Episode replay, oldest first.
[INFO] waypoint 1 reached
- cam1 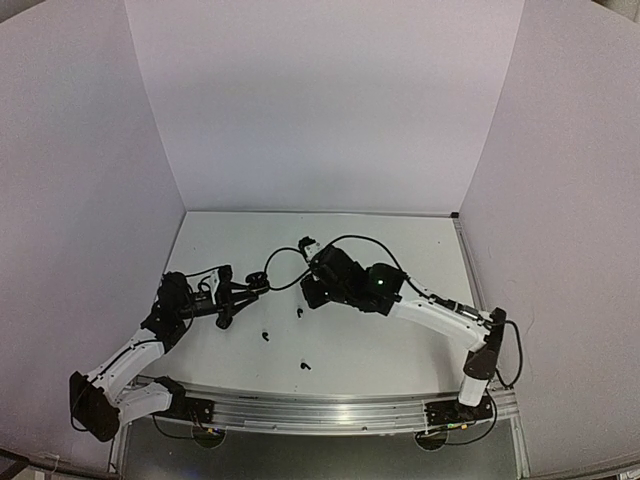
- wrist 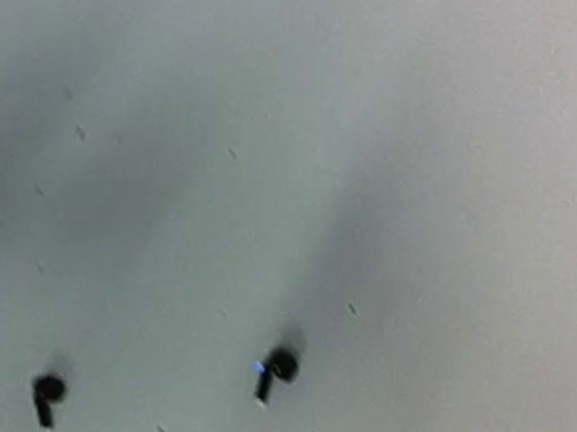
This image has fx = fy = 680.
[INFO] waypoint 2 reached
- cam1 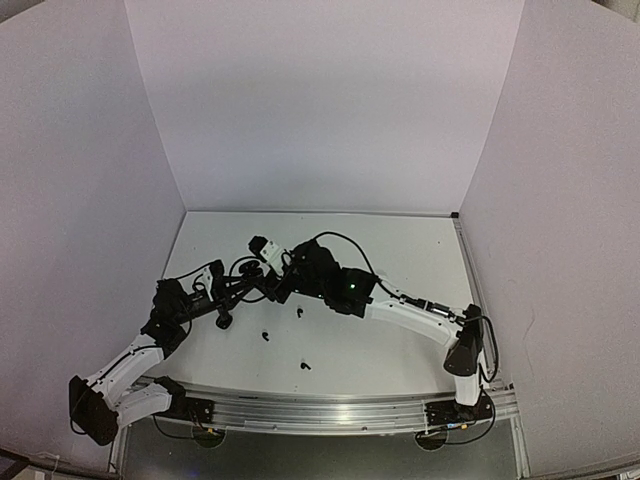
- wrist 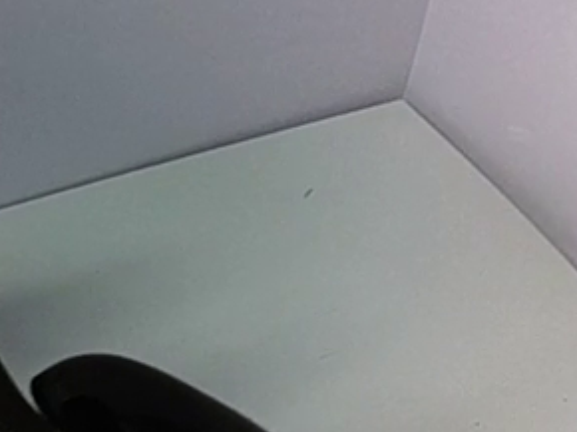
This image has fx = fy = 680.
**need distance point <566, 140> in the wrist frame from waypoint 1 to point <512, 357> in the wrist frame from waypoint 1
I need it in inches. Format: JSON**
{"result_in": 6.4}

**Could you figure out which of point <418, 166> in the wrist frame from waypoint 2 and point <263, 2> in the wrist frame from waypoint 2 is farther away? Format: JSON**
{"result": "point <418, 166> in the wrist frame from waypoint 2"}

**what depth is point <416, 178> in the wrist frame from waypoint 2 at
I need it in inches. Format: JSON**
{"result_in": 27.4}

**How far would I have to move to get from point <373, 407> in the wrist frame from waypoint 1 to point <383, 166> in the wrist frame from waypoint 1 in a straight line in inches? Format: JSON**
{"result_in": 6.3}

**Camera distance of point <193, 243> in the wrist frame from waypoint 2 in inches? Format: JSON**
{"result_in": 23.0}

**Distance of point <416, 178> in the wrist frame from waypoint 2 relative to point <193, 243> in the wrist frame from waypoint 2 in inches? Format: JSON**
{"result_in": 9.8}

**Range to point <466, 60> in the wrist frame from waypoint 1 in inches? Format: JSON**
{"result_in": 19.4}

